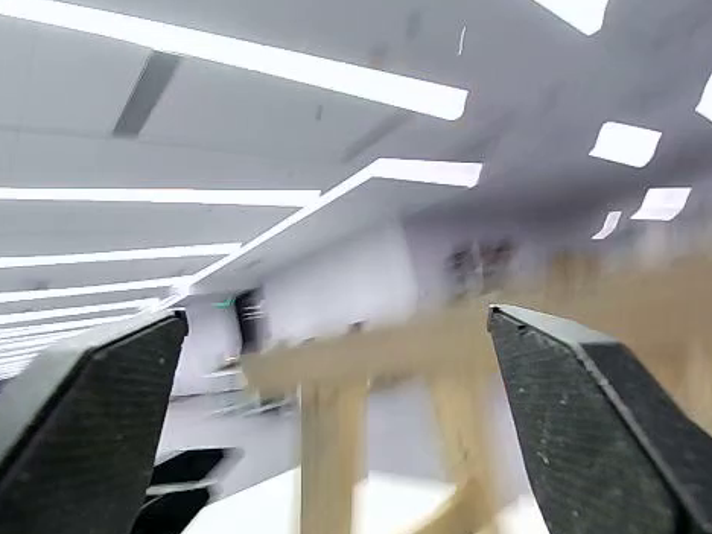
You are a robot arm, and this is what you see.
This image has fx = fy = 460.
Prompt: Is point 28,416 or is point 708,270 the farther one from the camera?
Response: Point 708,270.

Prompt: Would you say point 618,455 is behind point 700,298, depth-wise, from the camera's view?
Response: No.

Prompt: how far is point 708,270 from point 700,298 in real life
I need it in metres.
Response: About 0.007 m.

